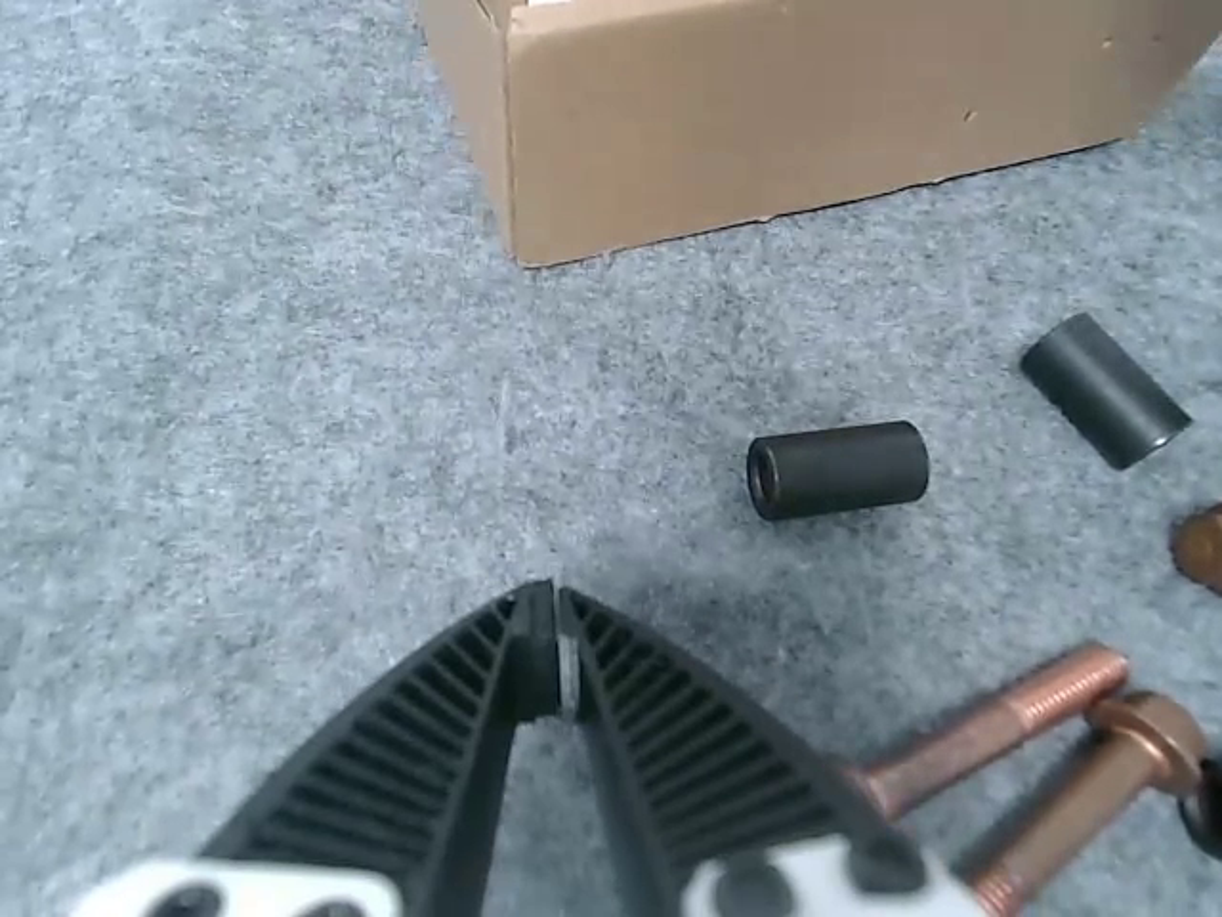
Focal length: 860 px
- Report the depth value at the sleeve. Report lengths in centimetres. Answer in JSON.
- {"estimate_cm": 17.8}
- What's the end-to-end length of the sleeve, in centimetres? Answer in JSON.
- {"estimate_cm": 3.7}
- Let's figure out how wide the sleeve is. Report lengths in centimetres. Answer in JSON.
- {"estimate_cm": 1.8}
